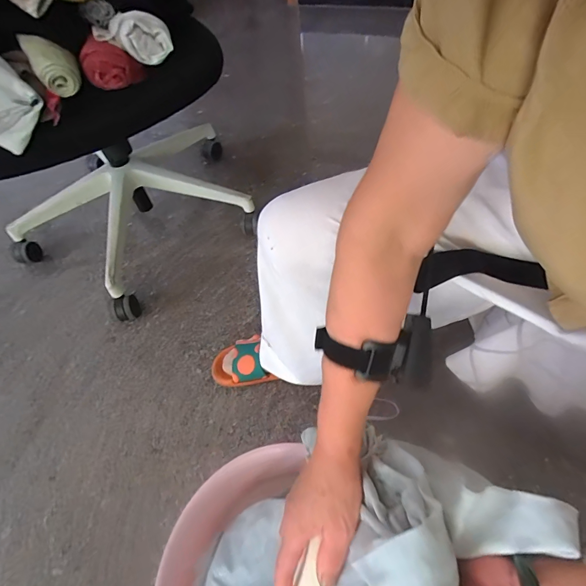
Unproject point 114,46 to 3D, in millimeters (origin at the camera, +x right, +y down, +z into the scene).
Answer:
(-289, -399, 562)

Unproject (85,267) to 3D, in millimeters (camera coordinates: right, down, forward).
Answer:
(-603, -75, 1019)

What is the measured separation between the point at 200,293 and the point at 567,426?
824 millimetres

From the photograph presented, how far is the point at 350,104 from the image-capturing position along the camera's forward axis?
1.364 m

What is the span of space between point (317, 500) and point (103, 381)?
2.177 feet

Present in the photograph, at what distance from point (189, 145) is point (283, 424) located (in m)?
0.914

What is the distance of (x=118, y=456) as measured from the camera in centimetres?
69.3

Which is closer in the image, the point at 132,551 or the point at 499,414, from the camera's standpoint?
the point at 132,551

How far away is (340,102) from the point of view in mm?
1377

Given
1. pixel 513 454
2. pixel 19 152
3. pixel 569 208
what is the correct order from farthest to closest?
pixel 513 454 > pixel 19 152 > pixel 569 208

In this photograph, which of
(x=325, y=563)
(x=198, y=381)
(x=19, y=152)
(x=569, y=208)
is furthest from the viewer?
(x=198, y=381)

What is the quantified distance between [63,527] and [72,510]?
26mm

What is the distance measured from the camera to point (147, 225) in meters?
1.082

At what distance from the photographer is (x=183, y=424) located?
0.715 meters

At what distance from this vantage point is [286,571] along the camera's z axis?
30.4 centimetres

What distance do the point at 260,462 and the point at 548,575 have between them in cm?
41.9

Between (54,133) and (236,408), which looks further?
(236,408)

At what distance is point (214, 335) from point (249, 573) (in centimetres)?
47.1

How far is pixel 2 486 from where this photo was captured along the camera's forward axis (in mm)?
695

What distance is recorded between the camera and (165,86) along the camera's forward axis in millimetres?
630

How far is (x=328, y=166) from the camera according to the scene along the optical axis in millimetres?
1221

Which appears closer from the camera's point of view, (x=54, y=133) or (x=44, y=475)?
(x=54, y=133)

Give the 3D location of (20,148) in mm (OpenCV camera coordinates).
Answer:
(-428, -226, 549)
